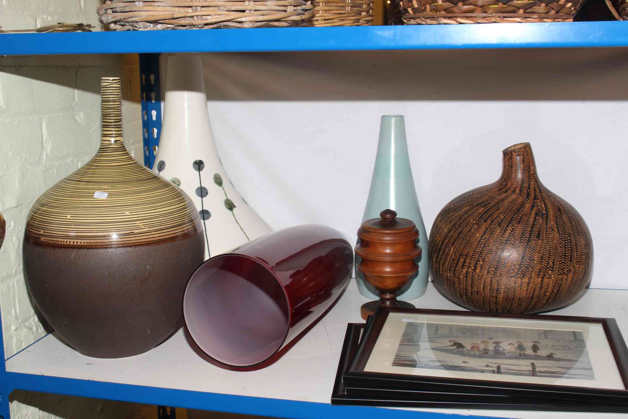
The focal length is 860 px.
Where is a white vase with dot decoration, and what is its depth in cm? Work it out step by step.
Position in the image: (201, 159)
Opposite edges: (168, 58), (231, 248)
Apparent size = √((231 - 168)² + (248 - 58)²) = 200 px
Actual size ≈ 34.9 cm
Depth = focal length · actual size / apparent size = 860 · 34.9 / 200 = 150.1 cm
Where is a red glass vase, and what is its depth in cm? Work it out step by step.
Position in the image: (265, 293)
Opposite edges: (193, 339), (347, 241)
Apparent size = √((347 - 193)² + (339 - 241)²) = 183 px
Actual size ≈ 28.4 cm
Depth = focal length · actual size / apparent size = 860 · 28.4 / 183 = 133.5 cm
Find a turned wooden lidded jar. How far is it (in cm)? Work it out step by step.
Position in the image: (387, 257)
Opposite edges: (383, 304), (390, 209)
Apparent size = √((390 - 383)² + (304 - 209)²) = 95 px
Actual size ≈ 15.1 cm
Depth = focal length · actual size / apparent size = 860 · 15.1 / 95 = 136.7 cm
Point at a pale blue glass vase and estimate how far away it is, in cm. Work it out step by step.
Position in the image: (396, 199)
Opposite edges: (389, 115), (402, 300)
Apparent size = √((402 - 389)² + (300 - 115)²) = 185 px
Actual size ≈ 32.2 cm
Depth = focal length · actual size / apparent size = 860 · 32.2 / 185 = 149.7 cm
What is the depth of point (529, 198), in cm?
136.2
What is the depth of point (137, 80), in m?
1.686
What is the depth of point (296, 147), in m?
1.662
